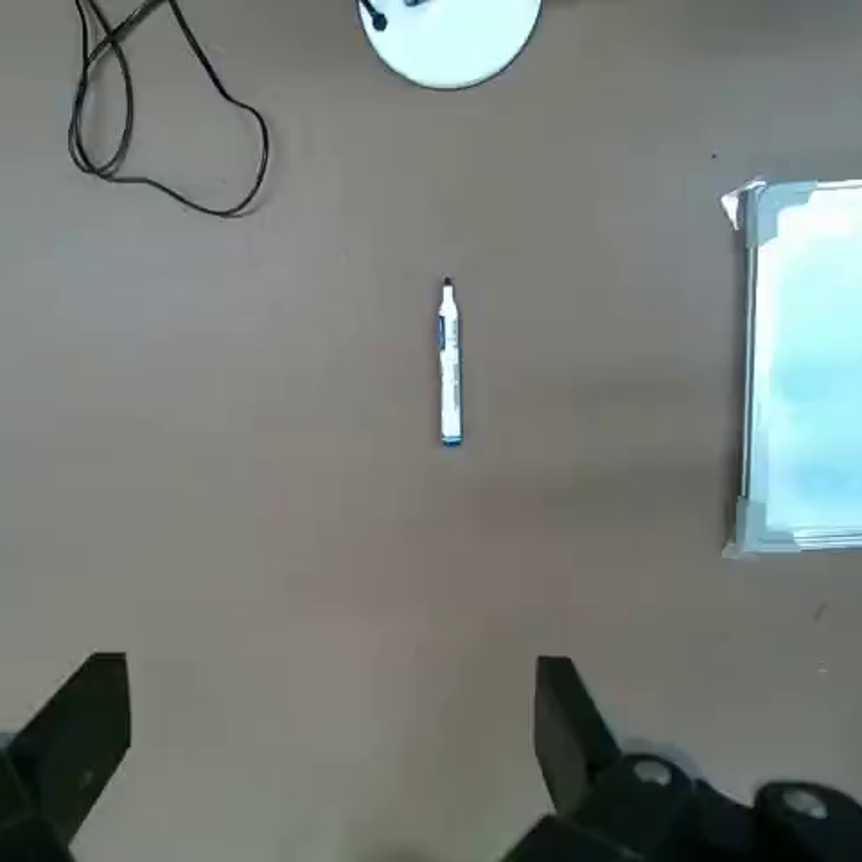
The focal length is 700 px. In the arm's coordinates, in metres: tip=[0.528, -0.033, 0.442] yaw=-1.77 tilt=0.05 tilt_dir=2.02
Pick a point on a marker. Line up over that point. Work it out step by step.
Marker: pixel (449, 370)
Going straight down, the gripper lands at: (392, 420)
Error right in the image ≈ 0.048 m
Error up in the image ≈ 0.042 m
Image right, in the arm's axes = (cos(yaw), sin(yaw)) = (cos(-1.77), sin(-1.77)) = (-0.198, -0.980)
Image up, in the arm's axes = (-sin(yaw), cos(yaw)) = (0.980, -0.198)
Move = error right × image right + error up × image up = 0.048 × (-0.198, -0.980) + 0.042 × (0.980, -0.198) = (0.032, -0.055) m
Target = tip + move = (0.528, -0.033) + (0.032, -0.055) = (0.560, -0.088) m
Distance to move = √(0.032² + (-0.055)²) = 0.064 m
Already lined up (within 0.02 m)? 0.064 ≥ 0.02, so no
